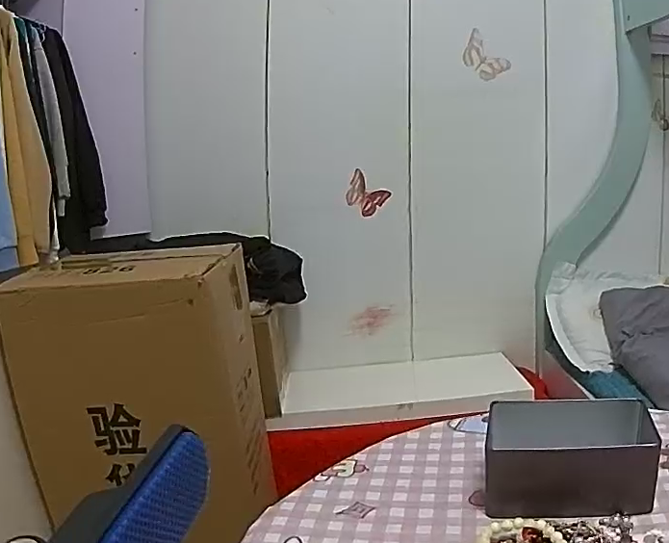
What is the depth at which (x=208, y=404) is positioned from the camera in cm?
98.9

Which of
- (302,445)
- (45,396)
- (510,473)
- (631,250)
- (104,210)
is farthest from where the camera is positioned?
(631,250)

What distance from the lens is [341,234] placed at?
1657 mm

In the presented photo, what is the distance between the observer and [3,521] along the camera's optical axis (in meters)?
0.91

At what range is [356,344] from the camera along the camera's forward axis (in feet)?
5.62

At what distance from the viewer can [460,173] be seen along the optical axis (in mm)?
1620

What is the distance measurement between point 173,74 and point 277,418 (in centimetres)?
96.3

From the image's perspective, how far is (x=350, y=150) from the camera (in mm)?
1614

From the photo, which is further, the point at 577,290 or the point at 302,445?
the point at 577,290

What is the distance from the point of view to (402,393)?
1491 millimetres

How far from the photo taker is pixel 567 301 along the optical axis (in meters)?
1.57

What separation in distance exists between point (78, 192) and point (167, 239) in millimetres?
309

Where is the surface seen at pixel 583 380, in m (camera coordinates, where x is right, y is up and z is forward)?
(0.615, -0.278, 1.377)

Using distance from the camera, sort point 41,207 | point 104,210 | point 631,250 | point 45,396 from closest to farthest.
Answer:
point 45,396
point 41,207
point 104,210
point 631,250

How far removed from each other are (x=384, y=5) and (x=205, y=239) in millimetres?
801

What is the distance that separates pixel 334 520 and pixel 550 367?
128.9 cm

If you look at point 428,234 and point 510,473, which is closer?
point 510,473

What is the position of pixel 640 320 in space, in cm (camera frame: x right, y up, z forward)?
(76.1, -12.6, 135.0)

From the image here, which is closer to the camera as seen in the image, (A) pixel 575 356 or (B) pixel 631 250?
(A) pixel 575 356

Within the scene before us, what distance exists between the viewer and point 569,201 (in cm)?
162.7

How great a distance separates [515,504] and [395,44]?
138.4 cm

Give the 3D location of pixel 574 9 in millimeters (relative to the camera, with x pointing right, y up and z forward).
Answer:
(676, 775, 1518)

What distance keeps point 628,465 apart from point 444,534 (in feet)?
0.51
